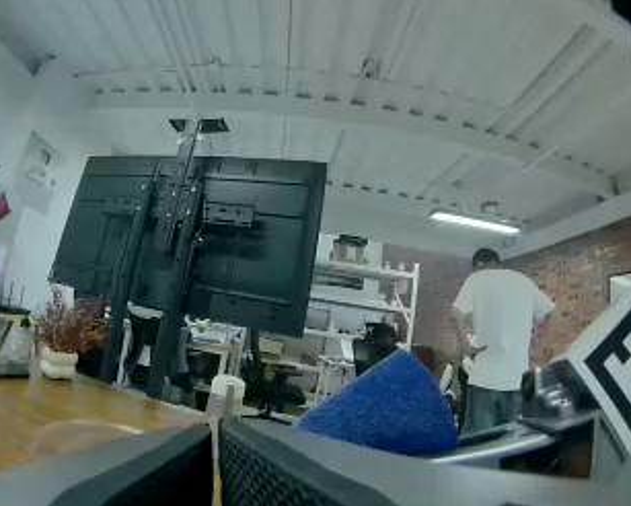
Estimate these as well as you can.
| distance camera to pixel [200, 391] | 2.61 m. |
| distance camera to the plate at [77, 437] | 0.38 m. |
| the cloth at [385, 412] range from camera | 0.18 m. |
| greater camera distance (pixel [146, 52], pixel [25, 163]) | Pixel [146, 52]. |
